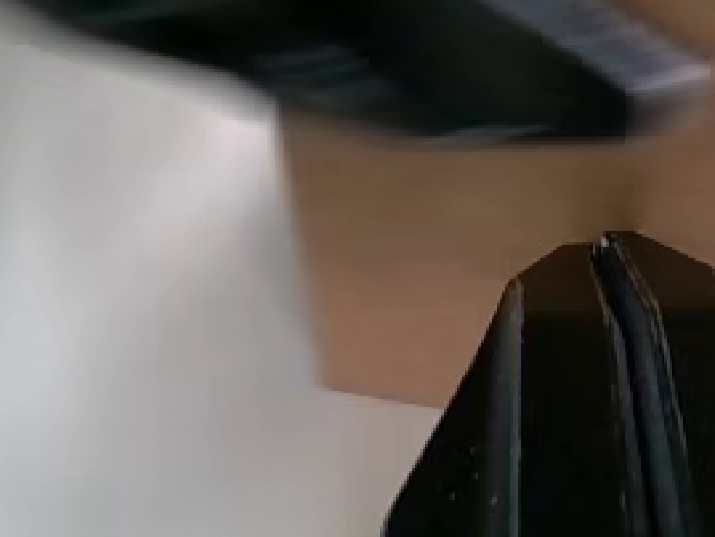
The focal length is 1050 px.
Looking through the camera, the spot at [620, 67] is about 7.4 centimeters away.
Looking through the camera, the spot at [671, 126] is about 8.2 centimeters away.
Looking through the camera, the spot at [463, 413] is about 7.0 centimeters away.
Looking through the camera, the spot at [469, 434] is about 6.9 centimeters away.
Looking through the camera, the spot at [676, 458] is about 6.3 centimeters away.
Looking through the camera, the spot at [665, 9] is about 7.3 centimeters away.
